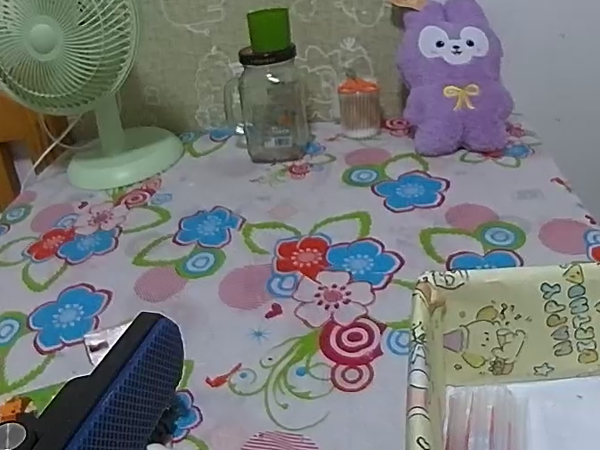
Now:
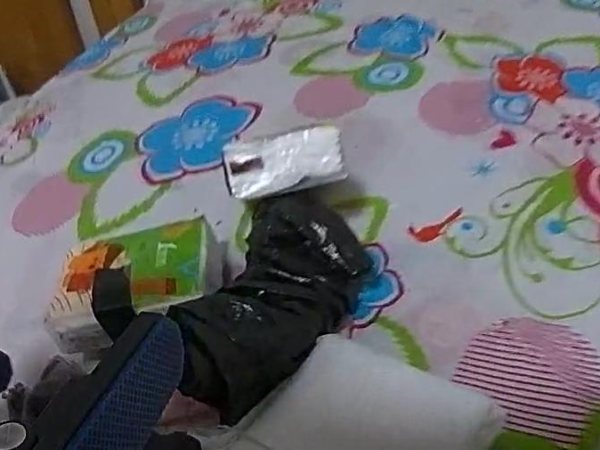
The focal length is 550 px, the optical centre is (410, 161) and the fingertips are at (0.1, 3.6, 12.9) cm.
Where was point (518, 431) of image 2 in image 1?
out of view
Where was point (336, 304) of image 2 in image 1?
[160, 428]
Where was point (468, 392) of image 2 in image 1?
out of view
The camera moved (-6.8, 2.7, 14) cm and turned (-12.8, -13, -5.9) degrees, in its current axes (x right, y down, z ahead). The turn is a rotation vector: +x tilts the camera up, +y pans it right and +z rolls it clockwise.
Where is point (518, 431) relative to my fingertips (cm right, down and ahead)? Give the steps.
Same point in image 1: out of view, so can't triangulate
Depth by eye ≈ 17.0 cm
Right of the camera ≈ 3.7 cm
Down from the camera ≈ 9.3 cm
From the fingertips = (right, down, depth) - fingertips = (3.7, 9.3, 17.0) - (0.1, 3.6, 12.9) = (3.6, 5.7, 4.1) cm
Would the fingertips close on that exact spot? no
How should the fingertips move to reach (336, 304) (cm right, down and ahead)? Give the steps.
Same point in image 1: (160, 428)
Lens distortion: too large to triangulate
Depth by eye ≈ 20.3 cm
Right of the camera = (x - centre x) · depth / focal length = (336 - 410) · 20.3 / 550 = -2.7 cm
Down from the camera = (y - centre y) · depth / focal length = (304 - 161) · 20.3 / 550 = 5.3 cm
From the fingertips = (right, down, depth) - fingertips = (-2.7, 5.3, 20.3) - (0.1, 3.6, 12.9) = (-2.8, 1.7, 7.4) cm
Would the fingertips close on that exact spot? no
